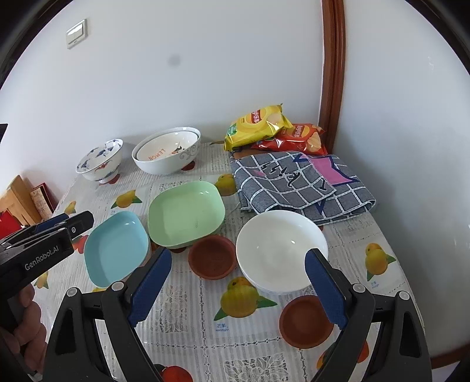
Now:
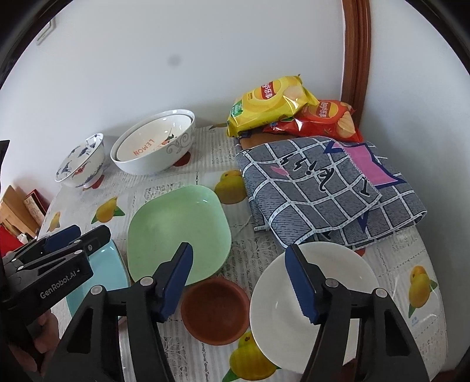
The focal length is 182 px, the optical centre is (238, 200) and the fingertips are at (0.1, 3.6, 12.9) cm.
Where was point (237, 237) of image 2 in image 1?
[229, 216]
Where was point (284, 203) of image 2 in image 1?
[260, 189]
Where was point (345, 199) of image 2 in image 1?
[306, 192]
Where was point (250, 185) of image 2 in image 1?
[238, 181]
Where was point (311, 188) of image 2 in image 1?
[281, 185]
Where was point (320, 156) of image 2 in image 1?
[289, 164]
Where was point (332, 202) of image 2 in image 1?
[296, 193]
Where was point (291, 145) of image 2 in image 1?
[269, 157]
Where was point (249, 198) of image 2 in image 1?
[238, 190]
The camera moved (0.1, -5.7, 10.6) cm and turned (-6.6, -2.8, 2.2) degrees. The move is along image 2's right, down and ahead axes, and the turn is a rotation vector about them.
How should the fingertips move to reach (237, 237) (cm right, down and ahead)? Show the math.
In image 1: (229, 216)
Lens distortion: small
Corrected for the turn = (229, 216) rotated by (6.6, 2.8, -2.2) degrees = (238, 195)
Shift in y = 195 - 237 = -42 px
Pixels from centre = 195 - 200 = -5 px
Depth = (focal length × move down - pixels from centre × move ahead) / shift = (182 × (-5.7) - (-5) × 10.6) / (-42) = (-1037.4 - (-53)) / (-42) = -984.4 / (-42) = 23.4 cm
Right of the camera = (x - centre x) × depth / focal length = (237 - 238) × 23.4 / 182 = -0.1 cm
Down from the camera = (y - centre y) × depth / focal length = (237 - 200) × 23.4 / 182 = 4.8 cm
From the fingertips = (right, down, depth) - fingertips = (-0.1, 4.8, 23.4) - (0.1, 3.6, 12.9) = (-0.2, 1.2, 10.5) cm
Would closing now pinch that exact spot? no
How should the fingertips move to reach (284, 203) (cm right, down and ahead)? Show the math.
In image 1: (260, 189)
Lens distortion: small
Corrected for the turn = (260, 189) rotated by (6.6, 2.8, -2.2) degrees = (269, 167)
Shift in y = 167 - 203 = -36 px
Pixels from centre = 167 - 200 = -33 px
Depth = (focal length × move down - pixels from centre × move ahead) / shift = (182 × (-5.7) - (-33) × 10.6) / (-36) = (-1037.4 - (-349.8)) / (-36) = -687.6 / (-36) = 19.1 cm
Right of the camera = (x - centre x) × depth / focal length = (284 - 238) × 19.1 / 182 = 4.8 cm
Down from the camera = (y - centre y) × depth / focal length = (203 - 200) × 19.1 / 182 = 0.3 cm
From the fingertips = (right, down, depth) - fingertips = (4.8, 0.3, 19.1) - (0.1, 3.6, 12.9) = (4.7, -3.3, 6.2) cm
Would closing now pinch that exact spot? no
